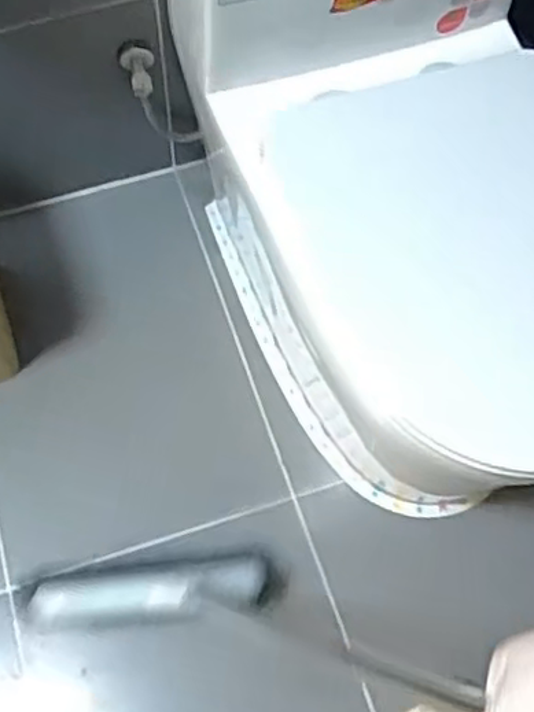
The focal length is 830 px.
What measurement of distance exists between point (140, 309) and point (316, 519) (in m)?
0.460

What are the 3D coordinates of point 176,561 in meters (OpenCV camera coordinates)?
(-0.120, 0.267, 1.113)

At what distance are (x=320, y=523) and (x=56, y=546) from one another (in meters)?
0.356

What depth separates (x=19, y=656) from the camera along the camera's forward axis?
3.600ft

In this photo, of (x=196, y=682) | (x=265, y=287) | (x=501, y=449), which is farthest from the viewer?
(x=265, y=287)

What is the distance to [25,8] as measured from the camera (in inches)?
40.04

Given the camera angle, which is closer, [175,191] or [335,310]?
[335,310]

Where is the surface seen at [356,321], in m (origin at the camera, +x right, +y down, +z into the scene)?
(0.096, -0.039, 0.913)

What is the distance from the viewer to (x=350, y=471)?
1199 mm

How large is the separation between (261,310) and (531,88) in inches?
20.27

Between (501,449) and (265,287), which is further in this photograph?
(265,287)

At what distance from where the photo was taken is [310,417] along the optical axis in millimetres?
1219

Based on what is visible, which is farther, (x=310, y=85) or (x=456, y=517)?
(x=456, y=517)

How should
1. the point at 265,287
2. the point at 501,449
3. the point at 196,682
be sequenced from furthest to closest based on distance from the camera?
1. the point at 265,287
2. the point at 196,682
3. the point at 501,449

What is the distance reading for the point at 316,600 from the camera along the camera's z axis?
3.703ft

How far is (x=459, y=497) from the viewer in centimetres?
117.4

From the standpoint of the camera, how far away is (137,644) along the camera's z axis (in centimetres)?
109.6

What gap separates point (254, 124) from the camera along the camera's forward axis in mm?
978

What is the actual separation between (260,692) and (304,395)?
0.391 meters

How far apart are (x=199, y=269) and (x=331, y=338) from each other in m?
0.539

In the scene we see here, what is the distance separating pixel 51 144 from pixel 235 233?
331 mm

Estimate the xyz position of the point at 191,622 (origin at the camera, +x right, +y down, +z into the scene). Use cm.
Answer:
(-9.9, 33.7, 109.8)

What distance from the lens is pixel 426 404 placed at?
2.999 feet
